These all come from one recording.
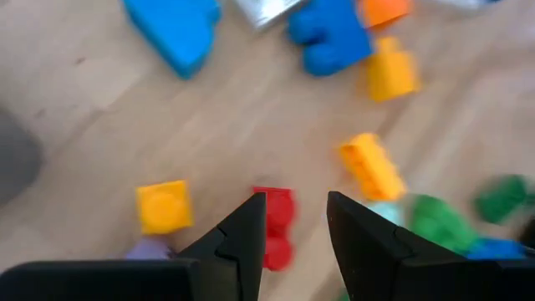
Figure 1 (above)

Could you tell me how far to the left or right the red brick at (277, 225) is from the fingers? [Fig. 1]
It comes to 0.4 centimeters to the left.
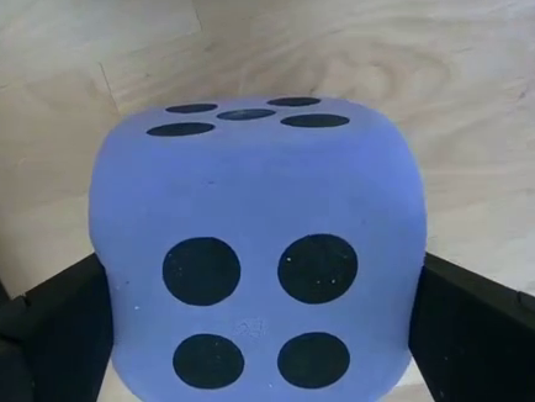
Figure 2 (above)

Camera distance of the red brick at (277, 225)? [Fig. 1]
Estimated at 20.2 centimeters.
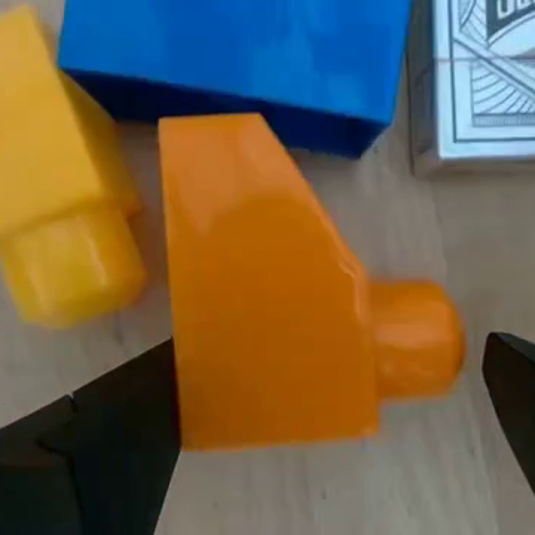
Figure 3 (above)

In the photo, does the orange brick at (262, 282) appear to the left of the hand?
yes
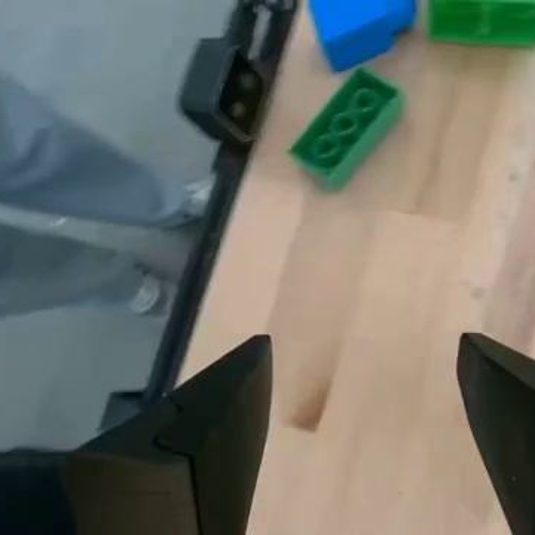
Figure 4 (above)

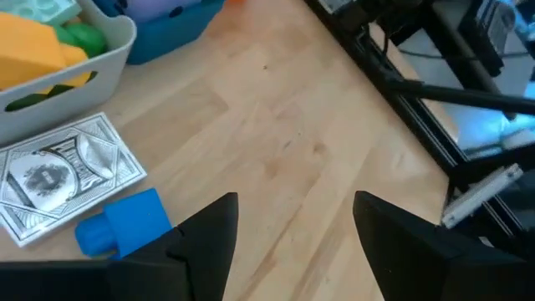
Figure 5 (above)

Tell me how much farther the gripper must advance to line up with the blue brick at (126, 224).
6.9 centimeters or so.
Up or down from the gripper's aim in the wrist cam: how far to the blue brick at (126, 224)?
A correction of 6.0 centimeters down.
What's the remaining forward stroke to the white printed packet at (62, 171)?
Approx. 8.2 centimeters.
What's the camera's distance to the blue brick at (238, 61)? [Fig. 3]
8.9 centimeters, roughly.
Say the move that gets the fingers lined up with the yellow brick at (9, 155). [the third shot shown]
Move the gripper 6.3 centimeters to the left and 4.5 centimeters up.
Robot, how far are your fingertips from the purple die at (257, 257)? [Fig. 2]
3.1 centimeters.
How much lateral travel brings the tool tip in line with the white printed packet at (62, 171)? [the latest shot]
16.2 centimeters to the left.
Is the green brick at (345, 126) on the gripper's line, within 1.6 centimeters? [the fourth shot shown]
no
